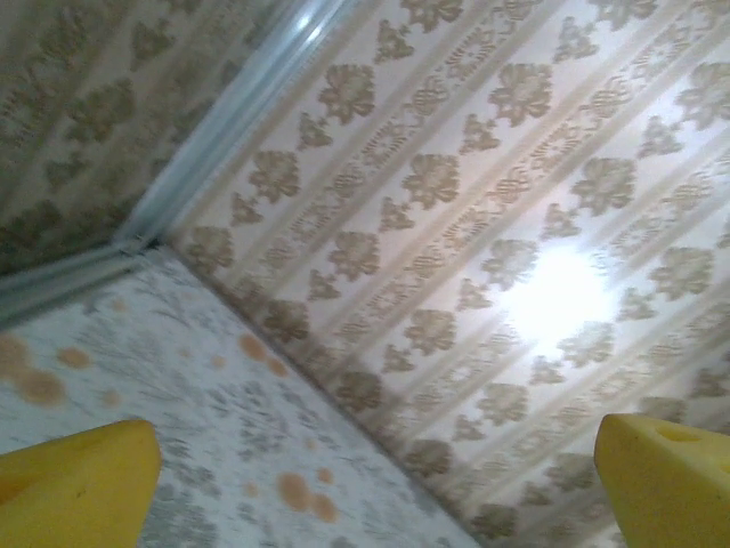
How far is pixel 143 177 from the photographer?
0.500 metres

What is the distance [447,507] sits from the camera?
0.648m

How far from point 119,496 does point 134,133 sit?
16.33 inches

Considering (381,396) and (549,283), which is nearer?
(549,283)

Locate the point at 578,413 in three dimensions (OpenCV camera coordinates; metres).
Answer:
(0.280, 0.185, 0.588)

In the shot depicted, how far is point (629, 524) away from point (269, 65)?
0.520 meters

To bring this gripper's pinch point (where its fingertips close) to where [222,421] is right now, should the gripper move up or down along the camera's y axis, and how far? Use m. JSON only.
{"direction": "down", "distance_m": 0.111}

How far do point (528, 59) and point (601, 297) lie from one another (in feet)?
0.956

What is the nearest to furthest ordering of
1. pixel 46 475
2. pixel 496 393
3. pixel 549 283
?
1. pixel 46 475
2. pixel 549 283
3. pixel 496 393

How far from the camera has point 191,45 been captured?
1.244 feet

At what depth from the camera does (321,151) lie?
0.543m

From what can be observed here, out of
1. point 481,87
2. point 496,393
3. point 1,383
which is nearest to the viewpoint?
point 1,383

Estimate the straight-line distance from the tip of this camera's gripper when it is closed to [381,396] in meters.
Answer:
0.546

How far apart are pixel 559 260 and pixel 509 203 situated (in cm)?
9.4

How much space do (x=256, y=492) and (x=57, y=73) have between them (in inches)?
14.51

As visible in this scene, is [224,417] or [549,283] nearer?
[224,417]

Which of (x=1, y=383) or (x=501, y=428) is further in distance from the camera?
(x=501, y=428)

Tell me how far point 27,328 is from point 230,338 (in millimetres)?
213

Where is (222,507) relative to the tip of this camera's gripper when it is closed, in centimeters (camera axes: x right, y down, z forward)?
(-12.5, 16.3, 28.0)

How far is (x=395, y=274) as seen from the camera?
1.876 feet

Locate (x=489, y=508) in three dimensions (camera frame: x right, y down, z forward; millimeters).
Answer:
(177, 343, 647)

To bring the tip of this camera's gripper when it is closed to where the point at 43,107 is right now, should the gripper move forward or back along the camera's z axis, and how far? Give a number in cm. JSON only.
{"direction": "forward", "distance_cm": 21.0}

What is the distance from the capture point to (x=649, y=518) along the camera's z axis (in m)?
0.077

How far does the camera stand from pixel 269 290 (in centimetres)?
60.3

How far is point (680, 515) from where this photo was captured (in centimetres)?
6.9

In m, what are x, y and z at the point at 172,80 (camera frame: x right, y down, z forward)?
(-0.177, -0.176, 0.398)

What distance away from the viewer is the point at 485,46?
1.594ft
